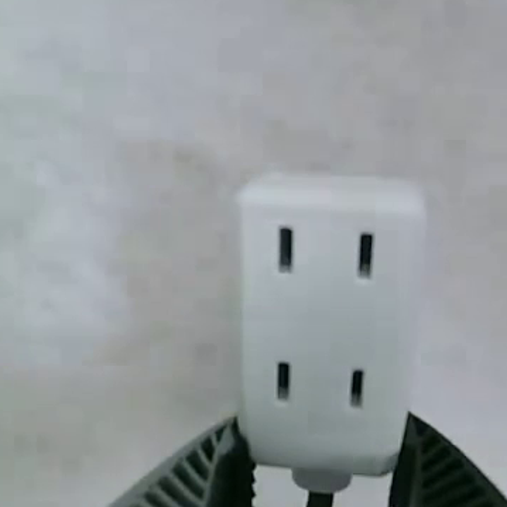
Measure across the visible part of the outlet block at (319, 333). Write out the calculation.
Physical size ~ 2.7 cm
Edges: (241, 330), (414, 337)
Size in pixels = sqrt((414 - 241)**2 + (337 - 330)**2) = 173 px
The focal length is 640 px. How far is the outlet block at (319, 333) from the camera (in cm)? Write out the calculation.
Depth = focal length * physical size / size in pixels = 640 * 2.7 / 173 = 10.0 cm
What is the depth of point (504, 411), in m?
0.165
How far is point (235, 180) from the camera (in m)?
0.120
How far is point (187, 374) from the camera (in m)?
0.146
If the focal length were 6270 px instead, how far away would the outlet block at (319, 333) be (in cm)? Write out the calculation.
Depth = focal length * physical size / size in pixels = 6270 * 2.7 / 173 = 97.9 cm
